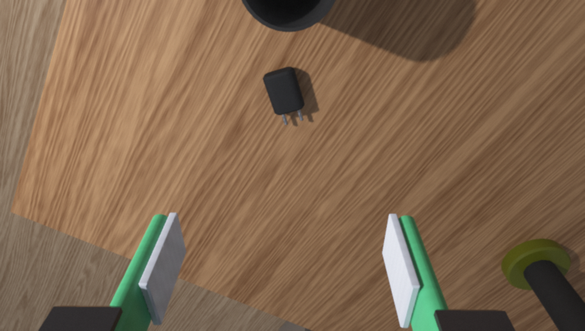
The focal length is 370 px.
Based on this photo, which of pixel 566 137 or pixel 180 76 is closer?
pixel 180 76

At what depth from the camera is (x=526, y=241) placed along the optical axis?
0.545 metres

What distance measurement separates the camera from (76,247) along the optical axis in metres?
1.535

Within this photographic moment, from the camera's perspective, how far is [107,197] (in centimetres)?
51.1

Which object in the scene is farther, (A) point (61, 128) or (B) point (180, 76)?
(A) point (61, 128)

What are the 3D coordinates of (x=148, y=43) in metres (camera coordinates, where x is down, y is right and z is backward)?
(-0.132, -0.155, -0.402)

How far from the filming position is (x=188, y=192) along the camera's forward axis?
0.506m

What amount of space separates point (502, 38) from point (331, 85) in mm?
186

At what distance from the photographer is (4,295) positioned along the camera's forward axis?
1693mm

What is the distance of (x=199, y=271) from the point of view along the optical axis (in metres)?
0.585

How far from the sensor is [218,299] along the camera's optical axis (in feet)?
5.557

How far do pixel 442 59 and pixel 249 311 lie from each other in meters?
1.588

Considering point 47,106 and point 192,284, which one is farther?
point 192,284

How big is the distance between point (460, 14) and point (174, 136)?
0.349 m

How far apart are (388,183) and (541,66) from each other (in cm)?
21.5

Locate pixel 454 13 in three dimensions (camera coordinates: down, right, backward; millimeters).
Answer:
(-156, 166, -384)

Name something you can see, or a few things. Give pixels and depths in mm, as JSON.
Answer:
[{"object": "charger", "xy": [284, 92], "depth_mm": 408}]

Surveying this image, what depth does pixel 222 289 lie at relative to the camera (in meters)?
0.607
